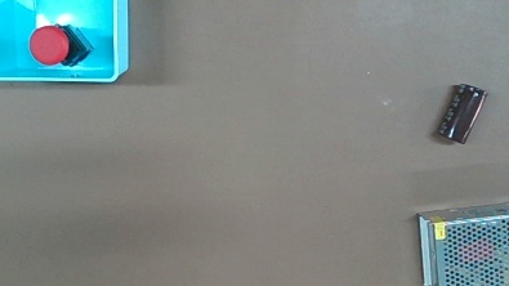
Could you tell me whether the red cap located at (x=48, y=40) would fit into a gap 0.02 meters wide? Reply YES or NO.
NO.
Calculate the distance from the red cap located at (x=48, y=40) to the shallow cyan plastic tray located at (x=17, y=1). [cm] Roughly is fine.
I get 11 centimeters.
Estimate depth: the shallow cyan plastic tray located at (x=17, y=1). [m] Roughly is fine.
0.54 meters, roughly.
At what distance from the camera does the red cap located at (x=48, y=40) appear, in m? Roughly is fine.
Depth: 0.48 meters.
